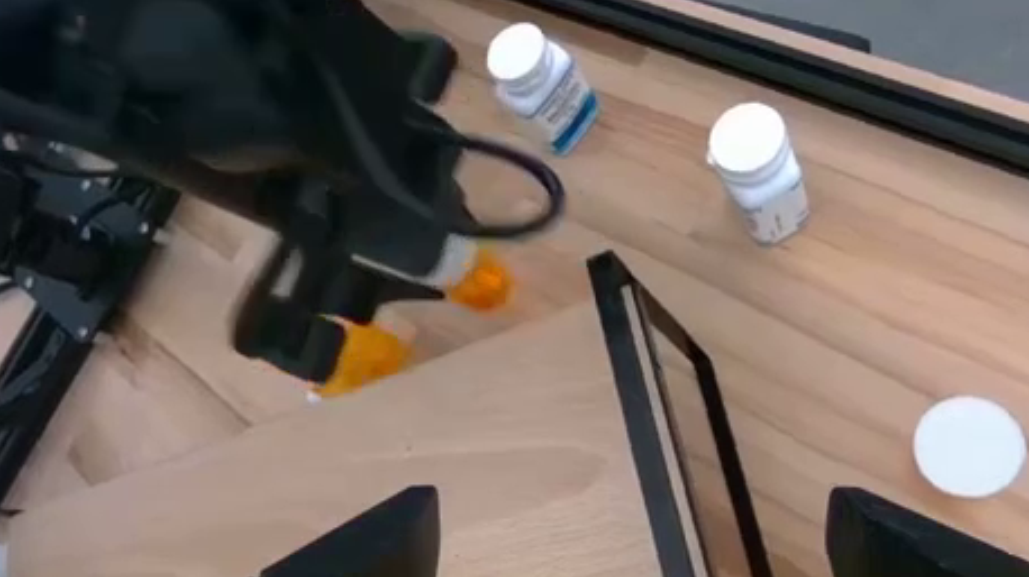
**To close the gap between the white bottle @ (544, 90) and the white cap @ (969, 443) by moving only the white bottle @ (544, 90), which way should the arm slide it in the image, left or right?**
right

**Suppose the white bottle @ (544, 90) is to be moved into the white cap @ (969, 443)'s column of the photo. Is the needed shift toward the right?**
yes

